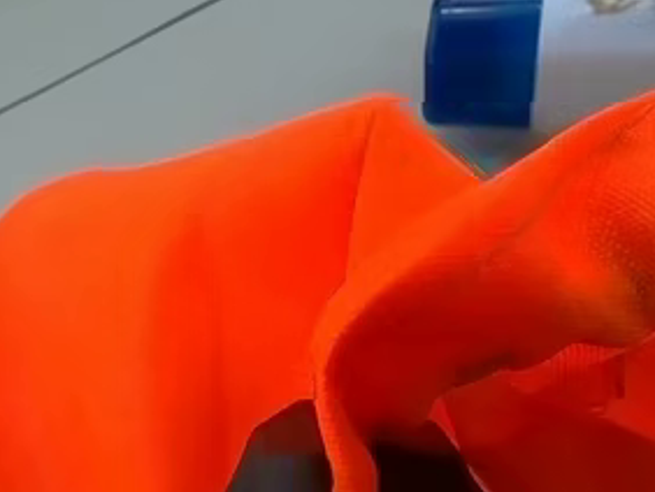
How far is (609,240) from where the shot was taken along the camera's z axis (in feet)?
0.231

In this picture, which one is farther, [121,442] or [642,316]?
[121,442]

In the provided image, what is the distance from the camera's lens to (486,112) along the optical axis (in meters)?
0.209

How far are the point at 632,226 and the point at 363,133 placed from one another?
0.061 meters

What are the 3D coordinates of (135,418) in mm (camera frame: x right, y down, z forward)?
(-24, 21, 111)

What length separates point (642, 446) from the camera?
0.343 feet

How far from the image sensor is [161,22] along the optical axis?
0.278 m

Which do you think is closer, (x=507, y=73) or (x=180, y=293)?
(x=180, y=293)

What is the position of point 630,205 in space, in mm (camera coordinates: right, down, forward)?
(22, -3, 71)

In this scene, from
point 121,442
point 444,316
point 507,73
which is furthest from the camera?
point 507,73

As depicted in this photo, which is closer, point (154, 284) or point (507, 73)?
point (154, 284)

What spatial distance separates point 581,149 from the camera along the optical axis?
7.4 centimetres

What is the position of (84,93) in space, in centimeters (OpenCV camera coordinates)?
(-6.6, -4.1, 25.1)

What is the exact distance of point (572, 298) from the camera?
69 mm

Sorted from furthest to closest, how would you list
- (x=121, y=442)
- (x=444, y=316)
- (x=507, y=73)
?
1. (x=507, y=73)
2. (x=121, y=442)
3. (x=444, y=316)

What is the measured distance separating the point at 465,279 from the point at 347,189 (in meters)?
0.056

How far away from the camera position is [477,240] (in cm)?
6.9

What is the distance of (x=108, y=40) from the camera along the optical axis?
0.271 meters

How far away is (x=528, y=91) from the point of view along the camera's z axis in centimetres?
20.7

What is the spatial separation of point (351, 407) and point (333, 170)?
58mm

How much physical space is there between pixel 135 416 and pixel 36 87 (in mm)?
167

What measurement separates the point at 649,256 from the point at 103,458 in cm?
7.1
